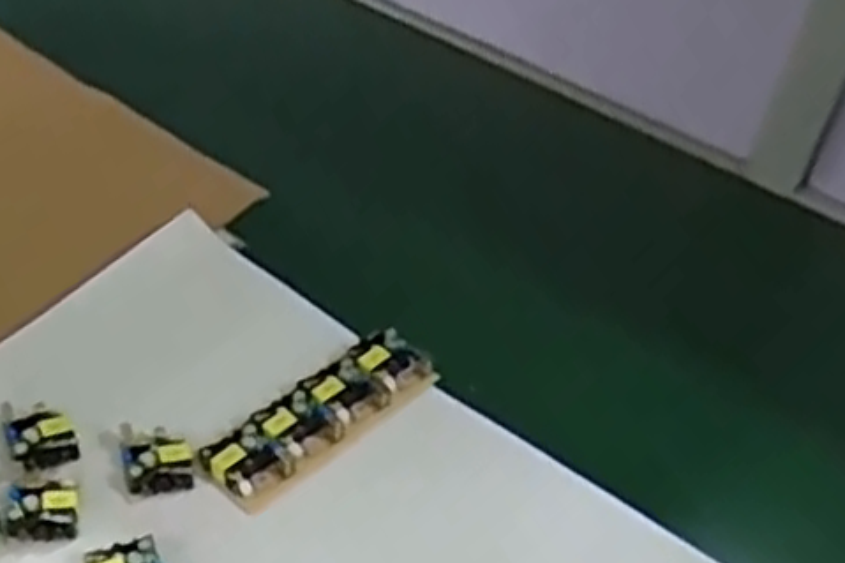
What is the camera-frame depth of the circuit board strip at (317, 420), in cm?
60.1
